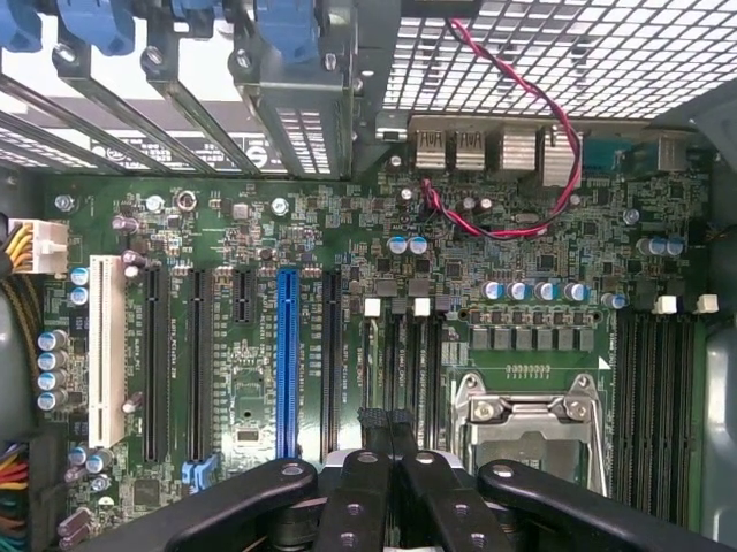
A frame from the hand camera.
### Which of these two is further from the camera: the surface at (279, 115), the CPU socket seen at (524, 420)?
the CPU socket seen at (524, 420)

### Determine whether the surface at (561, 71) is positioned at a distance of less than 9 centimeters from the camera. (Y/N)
N

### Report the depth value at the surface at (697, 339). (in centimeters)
22.5 centimeters

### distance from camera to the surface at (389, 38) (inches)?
4.8 inches

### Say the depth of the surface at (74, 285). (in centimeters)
21.1 centimeters

